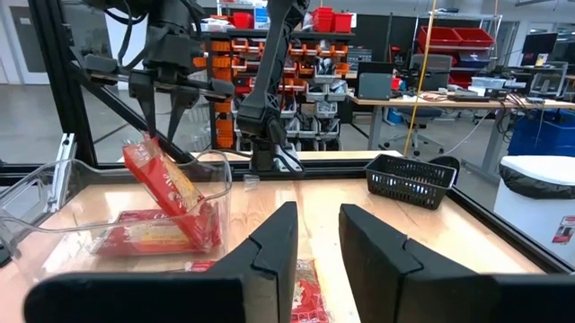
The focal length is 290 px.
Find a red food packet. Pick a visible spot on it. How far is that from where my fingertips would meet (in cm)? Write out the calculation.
Where the fingertips would meet: pixel (317, 212), depth ≈ 10.9 cm
Red food packet: pixel (150, 165), depth ≈ 35.9 cm
Ahead = object depth − fingertip depth = 35.9 − 10.9 = 25.0 cm
Right of the fingertips ≈ -18.4 cm
Down from the fingertips ≈ -1.6 cm
Total distance = √(ahead² + right² + down²) = √(25.0² + (-18.4)² + (-1.6)²) = 31.1 cm
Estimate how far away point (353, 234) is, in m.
0.086
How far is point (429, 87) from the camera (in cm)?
292.4
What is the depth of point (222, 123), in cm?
261.2
